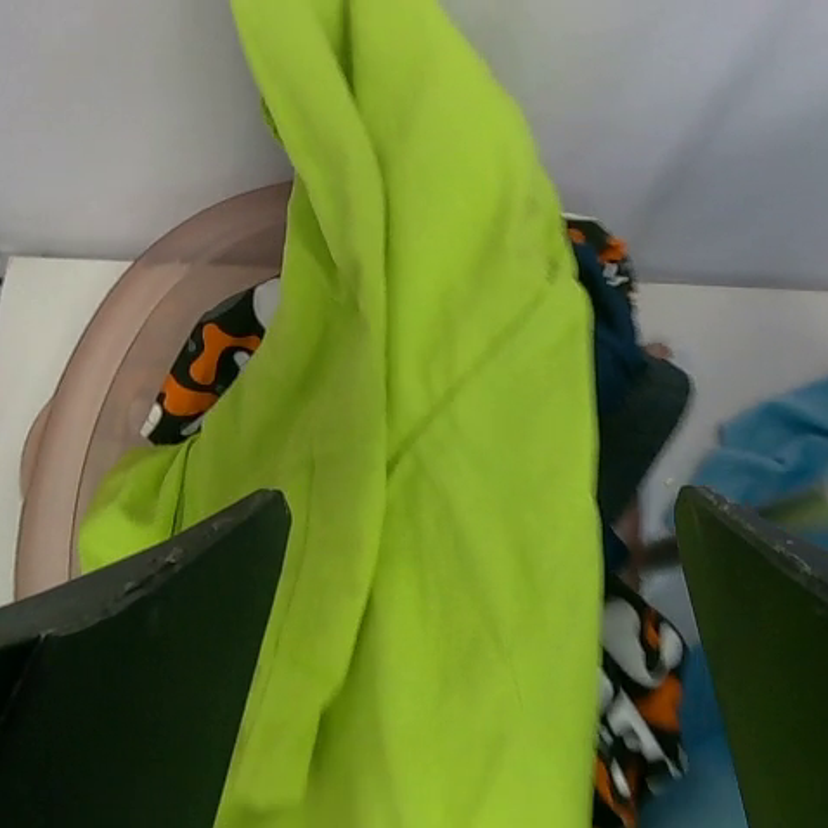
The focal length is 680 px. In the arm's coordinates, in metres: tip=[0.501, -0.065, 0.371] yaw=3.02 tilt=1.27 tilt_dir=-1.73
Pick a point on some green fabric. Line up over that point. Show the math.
Green fabric: at (430, 520)
Going straight down, the gripper lands at: (428, 585)
Offset right in the image ≈ 0.000 m
Offset up in the image ≈ 0.026 m
Image right, in the arm's axes = (cos(yaw), sin(yaw)) = (cos(3.02), sin(3.02)) = (-0.993, 0.121)
Image up, in the arm's axes = (-sin(yaw), cos(yaw)) = (-0.121, -0.993)
Move = offset right × image right + offset up × image up = 0.000 × (-0.993, 0.121) + 0.026 × (-0.121, -0.993) = (-0.003, -0.026) m
Goal = tip + move = (0.501, -0.065) + (-0.003, -0.026) = (0.498, -0.091) m
Length of the move = √((-0.003)² + (-0.026)²) = 0.026 m
Lined up before moving (within 0.02 m)? 0.026 ≥ 0.02, so no
